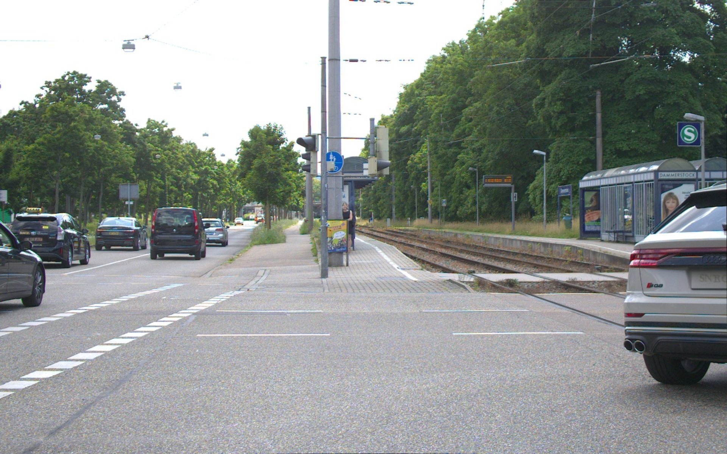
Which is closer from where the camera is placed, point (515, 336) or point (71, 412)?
point (71, 412)

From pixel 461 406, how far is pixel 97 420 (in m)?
2.61

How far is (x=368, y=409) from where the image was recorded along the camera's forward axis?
939 centimetres

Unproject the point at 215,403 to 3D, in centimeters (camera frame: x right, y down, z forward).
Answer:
(-111, 137, 987)

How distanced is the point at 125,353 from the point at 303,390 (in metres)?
3.19

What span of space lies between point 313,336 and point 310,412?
545 centimetres

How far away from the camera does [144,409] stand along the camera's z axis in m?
9.52

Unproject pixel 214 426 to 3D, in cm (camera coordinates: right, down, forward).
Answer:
(-98, 137, 873)

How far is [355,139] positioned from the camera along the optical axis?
29.7 metres

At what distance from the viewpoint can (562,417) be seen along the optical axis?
29.8 feet

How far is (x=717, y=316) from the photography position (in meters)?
8.91

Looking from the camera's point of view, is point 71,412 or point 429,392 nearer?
point 71,412

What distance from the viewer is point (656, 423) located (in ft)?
28.7

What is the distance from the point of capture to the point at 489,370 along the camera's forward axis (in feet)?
38.4

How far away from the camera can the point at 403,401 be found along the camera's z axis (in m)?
9.77

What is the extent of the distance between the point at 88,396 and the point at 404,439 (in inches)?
124

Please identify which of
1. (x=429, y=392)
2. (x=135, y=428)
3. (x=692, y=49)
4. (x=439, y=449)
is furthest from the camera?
(x=692, y=49)

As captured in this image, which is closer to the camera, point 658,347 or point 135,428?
point 135,428

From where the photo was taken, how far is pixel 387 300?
2131 centimetres

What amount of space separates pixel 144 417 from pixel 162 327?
6.84 m

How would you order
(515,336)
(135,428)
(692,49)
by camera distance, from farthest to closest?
(692,49), (515,336), (135,428)

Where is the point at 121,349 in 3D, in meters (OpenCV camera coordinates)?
(-2.50, 1.31, 13.53)

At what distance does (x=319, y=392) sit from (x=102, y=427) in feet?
7.01
